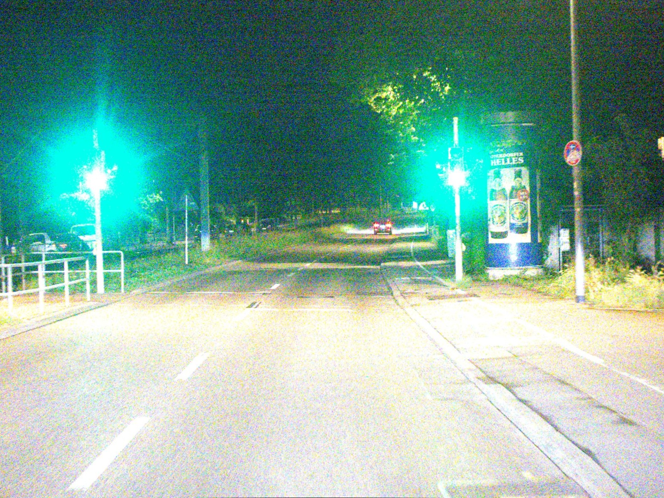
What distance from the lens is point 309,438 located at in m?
10.6

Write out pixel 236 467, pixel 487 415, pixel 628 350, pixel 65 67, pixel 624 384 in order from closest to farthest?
pixel 236 467, pixel 487 415, pixel 624 384, pixel 628 350, pixel 65 67

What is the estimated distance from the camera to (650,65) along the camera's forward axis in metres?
56.3

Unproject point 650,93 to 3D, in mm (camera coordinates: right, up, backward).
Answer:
(12512, 6087, -56125)

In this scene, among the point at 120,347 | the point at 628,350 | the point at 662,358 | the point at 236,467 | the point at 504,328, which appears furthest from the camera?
the point at 504,328

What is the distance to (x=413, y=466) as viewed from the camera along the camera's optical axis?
9269mm

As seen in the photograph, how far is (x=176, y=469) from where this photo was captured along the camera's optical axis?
29.8ft

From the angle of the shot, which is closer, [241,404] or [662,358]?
[241,404]

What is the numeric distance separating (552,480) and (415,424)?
2.66 m

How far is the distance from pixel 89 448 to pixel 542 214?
86.5 ft

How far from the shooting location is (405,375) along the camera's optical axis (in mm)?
15215

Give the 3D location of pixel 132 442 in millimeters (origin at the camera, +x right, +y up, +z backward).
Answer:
(-1418, -1369, -10099)

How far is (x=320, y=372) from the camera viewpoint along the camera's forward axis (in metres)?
15.4

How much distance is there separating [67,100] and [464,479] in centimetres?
5738

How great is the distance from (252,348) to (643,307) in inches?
308

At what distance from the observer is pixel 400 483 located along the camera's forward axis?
869 centimetres

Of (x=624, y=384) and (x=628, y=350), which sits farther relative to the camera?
(x=628, y=350)

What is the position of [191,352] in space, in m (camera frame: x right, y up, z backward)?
(-1.74, -1.28, -17.64)

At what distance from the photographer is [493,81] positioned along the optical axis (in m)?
50.6

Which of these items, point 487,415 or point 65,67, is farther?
point 65,67

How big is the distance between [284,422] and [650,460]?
344 centimetres

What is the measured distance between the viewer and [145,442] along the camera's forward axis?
33.9 ft

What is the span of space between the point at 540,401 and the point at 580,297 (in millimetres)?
14696
